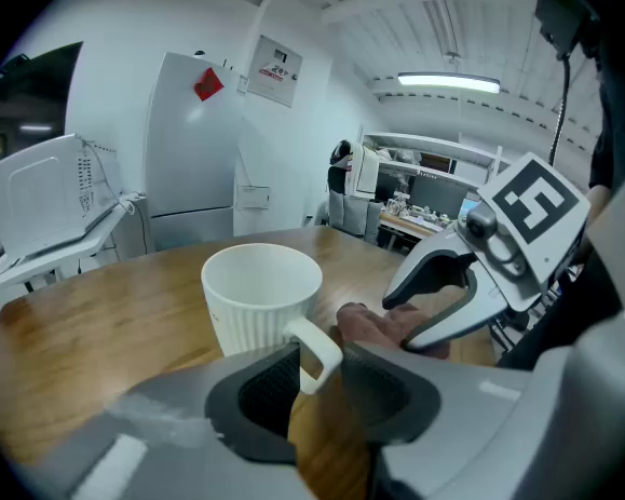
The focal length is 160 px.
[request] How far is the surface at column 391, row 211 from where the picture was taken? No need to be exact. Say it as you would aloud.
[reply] One hundred sixty-four centimetres.
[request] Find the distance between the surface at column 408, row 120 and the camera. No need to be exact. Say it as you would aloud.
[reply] Two hundred twenty-seven centimetres.
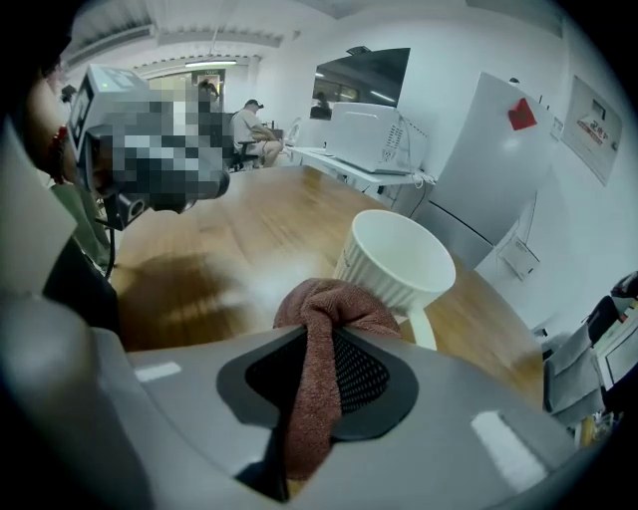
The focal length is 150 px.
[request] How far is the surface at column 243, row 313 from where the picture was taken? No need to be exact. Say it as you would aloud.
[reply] Fourteen centimetres.
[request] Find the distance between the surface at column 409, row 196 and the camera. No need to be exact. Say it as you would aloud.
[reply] One hundred thirty-three centimetres.
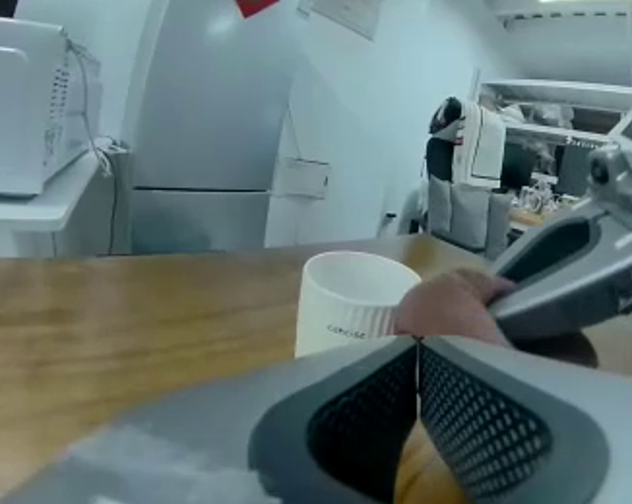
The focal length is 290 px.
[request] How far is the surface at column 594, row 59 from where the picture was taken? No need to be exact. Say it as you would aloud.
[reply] One hundred sixty-three centimetres.
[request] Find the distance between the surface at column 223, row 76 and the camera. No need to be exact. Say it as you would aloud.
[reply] Ninety centimetres.
